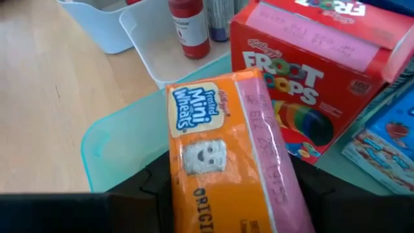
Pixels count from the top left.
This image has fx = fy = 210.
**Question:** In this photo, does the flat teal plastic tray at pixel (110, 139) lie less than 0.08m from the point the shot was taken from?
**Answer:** No

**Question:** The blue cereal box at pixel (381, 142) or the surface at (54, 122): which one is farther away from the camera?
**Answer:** The surface at (54, 122)

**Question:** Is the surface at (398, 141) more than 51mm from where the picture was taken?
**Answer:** Yes

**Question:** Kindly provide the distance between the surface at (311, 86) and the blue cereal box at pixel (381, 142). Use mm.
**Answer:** 80mm

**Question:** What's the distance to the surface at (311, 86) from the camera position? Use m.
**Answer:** 0.101m

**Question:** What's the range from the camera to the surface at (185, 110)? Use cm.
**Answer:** 7.7cm

